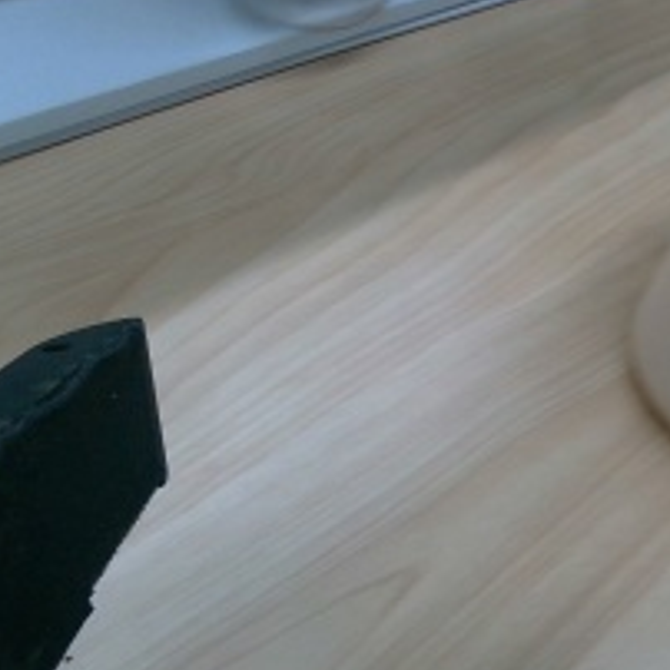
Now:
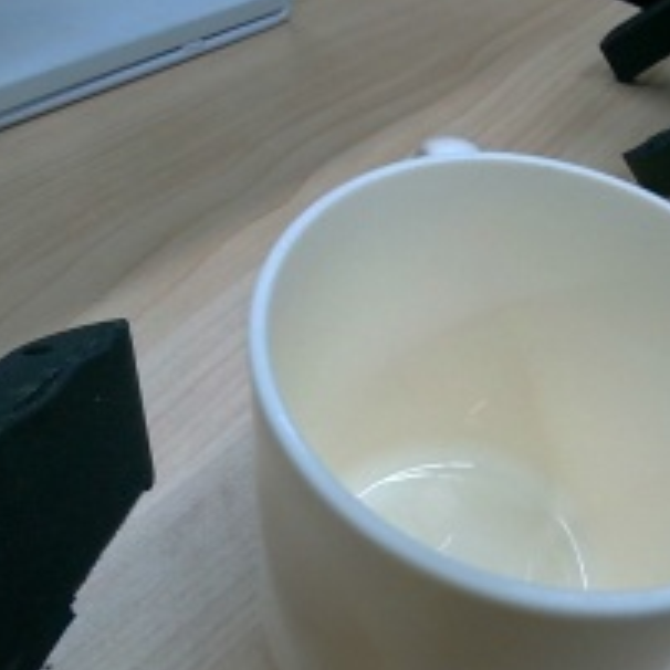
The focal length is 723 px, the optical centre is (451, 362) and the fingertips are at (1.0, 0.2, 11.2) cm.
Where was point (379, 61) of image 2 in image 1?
[666, 16]
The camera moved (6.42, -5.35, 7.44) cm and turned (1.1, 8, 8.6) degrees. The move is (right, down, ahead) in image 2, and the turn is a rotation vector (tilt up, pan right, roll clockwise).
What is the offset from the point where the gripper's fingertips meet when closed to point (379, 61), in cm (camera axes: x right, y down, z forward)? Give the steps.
In image 1: (666, 16)
Lens distortion: small
Corrected for the turn = (666, 16) rotated by (-1.1, -8, -8.6) degrees = (508, 22)
Shift in x = 508 - 379 = 129 px
Pixels from centre = 508 - 451 = 57 px
Depth = (focal length · move right - pixels from centre · move ahead) / shift = (723 · 6.42 - 57 · 7.44) / 129 = (4641.66 - 424.08) / 129 = 4217.58 / 129 = 32.7 cm
Right of the camera = (x - centre x) · depth / focal length = (379 - 451) · 32.7 / 723 = -3.3 cm
Down from the camera = (y - centre y) · depth / focal length = (61 - 362) · 32.7 / 723 = -13.6 cm
From the fingertips = (right, down, depth) - fingertips = (-3.3, -13.6, 32.7) - (1.0, 0.2, 11.2) = (-4.3, -13.8, 21.5) cm
Between the fingers? no
